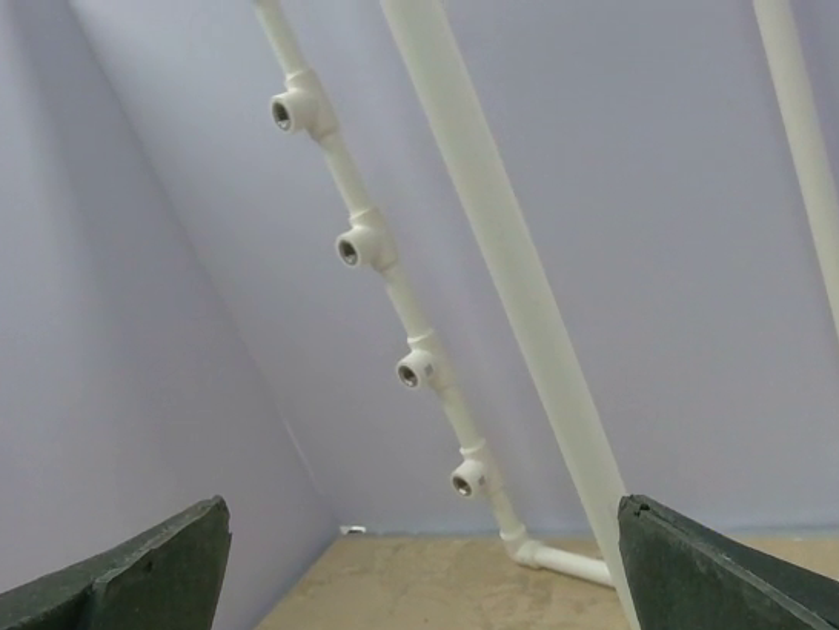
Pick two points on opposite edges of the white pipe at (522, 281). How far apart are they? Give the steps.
True size ~ 2.4 cm
Edges: (499, 291), (545, 273)
Size in pixels = sqrt((545 - 499)**2 + (291 - 273)**2) = 49 px
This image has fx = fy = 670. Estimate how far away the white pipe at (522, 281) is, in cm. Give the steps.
Distance = focal length * true size / size in pixels = 670 * 2.4 / 49 = 32.8 cm
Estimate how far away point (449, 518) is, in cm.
100.4
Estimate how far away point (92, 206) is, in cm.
90.0
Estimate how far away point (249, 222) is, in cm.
92.3
